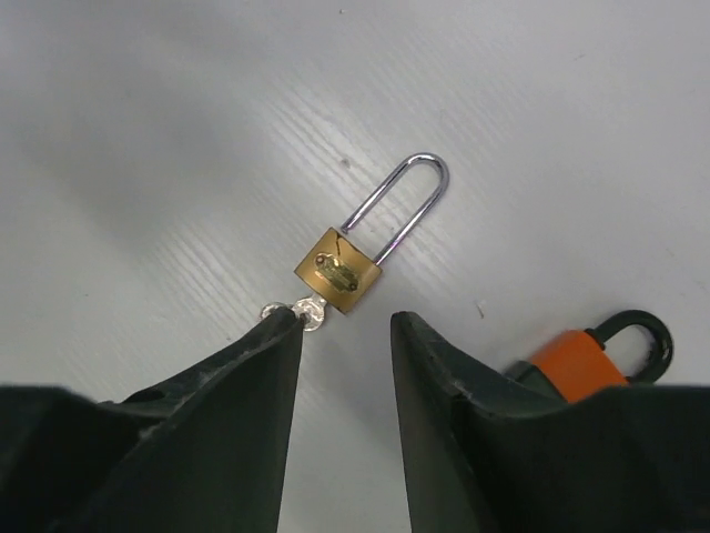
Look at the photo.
Which sits in front relative to the camera, point 281,234 or point 409,385? Tell me briefly.
Weighing point 281,234 against point 409,385 for camera distance, the nearer is point 409,385.
What's the depth to the brass padlock at 338,272? Tell me briefly.
In this image, the depth of the brass padlock at 338,272 is roughly 18.8 cm.
Find the distance between the brass padlock at 338,272 and point 347,255. Tell me briefly.
The segment joining the brass padlock at 338,272 and point 347,255 has a length of 0.8 cm.
